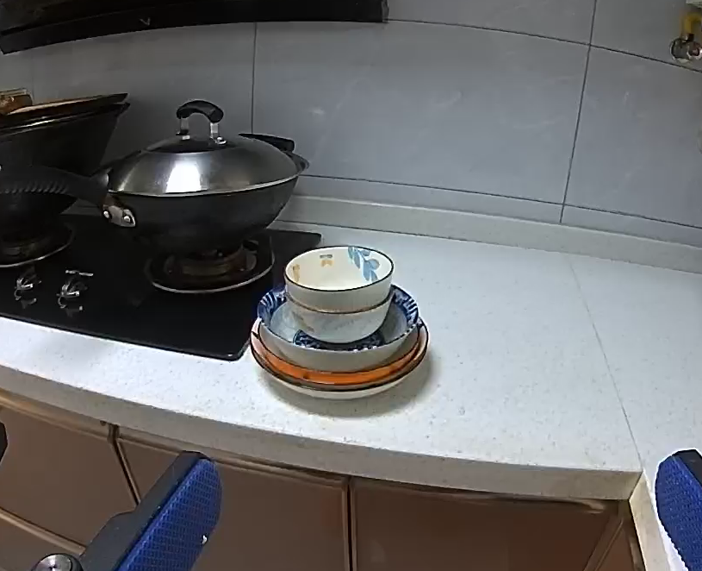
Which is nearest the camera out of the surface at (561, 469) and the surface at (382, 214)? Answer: the surface at (561, 469)
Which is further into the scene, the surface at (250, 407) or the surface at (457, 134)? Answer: the surface at (457, 134)
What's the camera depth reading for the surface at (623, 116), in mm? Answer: 927 millimeters
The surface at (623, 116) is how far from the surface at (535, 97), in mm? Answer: 181 millimeters
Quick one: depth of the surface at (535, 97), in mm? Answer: 958 millimeters
